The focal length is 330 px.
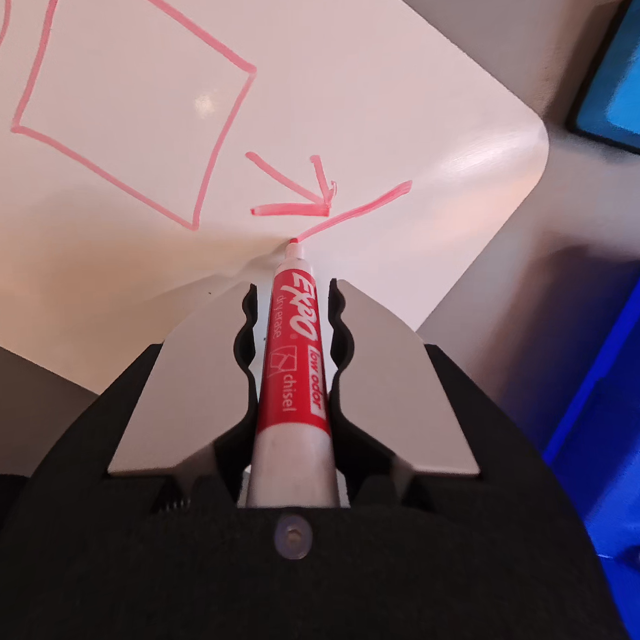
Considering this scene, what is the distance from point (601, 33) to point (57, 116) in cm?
22.6

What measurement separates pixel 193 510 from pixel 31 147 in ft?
0.558

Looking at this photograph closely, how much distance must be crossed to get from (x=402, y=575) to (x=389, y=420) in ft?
0.097

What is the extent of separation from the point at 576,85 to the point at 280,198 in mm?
131

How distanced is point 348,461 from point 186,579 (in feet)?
0.127

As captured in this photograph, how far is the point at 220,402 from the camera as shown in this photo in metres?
0.075

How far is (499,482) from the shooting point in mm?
65

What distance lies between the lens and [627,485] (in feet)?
0.499

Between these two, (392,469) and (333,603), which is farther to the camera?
(392,469)

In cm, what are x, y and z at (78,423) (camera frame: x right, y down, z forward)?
(-5.3, 2.2, 6.8)

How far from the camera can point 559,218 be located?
16.1 cm

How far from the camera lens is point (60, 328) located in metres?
0.160

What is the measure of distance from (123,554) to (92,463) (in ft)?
0.073

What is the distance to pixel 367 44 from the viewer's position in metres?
0.130

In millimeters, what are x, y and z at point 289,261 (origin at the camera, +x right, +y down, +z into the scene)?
(-13, -23, 127)

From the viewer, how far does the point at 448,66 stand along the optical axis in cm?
13.5

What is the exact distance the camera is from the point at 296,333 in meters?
0.093

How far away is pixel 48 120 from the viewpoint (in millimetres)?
128

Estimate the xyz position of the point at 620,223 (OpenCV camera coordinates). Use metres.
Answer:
(0.138, -0.046, 0.164)

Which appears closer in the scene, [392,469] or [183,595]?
[183,595]
